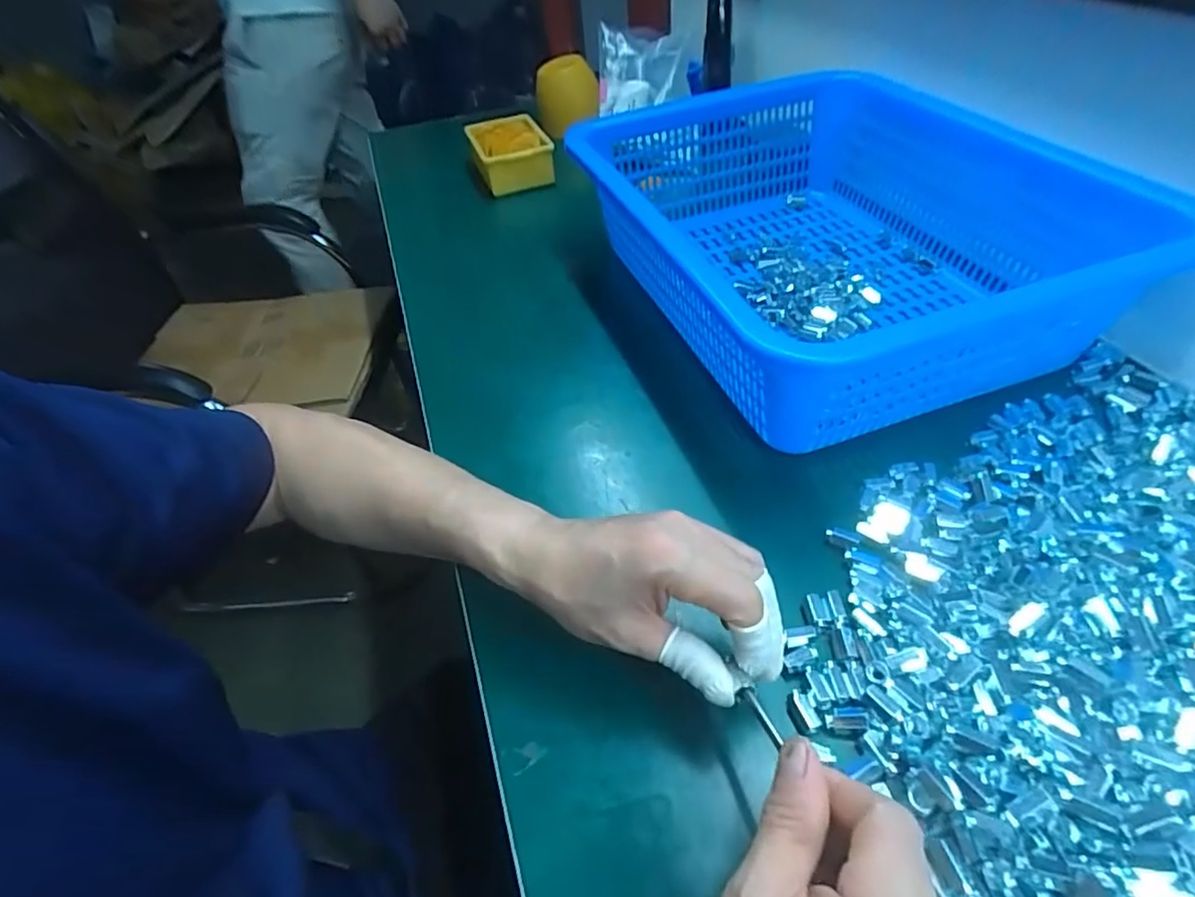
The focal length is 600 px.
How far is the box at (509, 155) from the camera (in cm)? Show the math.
Edges: (474, 164), (553, 143)
Actual size ≈ 11.1 cm
Size in pixels = √((553 - 474)² + (164 - 143)²) = 82 px
Depth = focal length × actual size / size in pixels = 600 × 11.1 / 82 = 81.2 cm
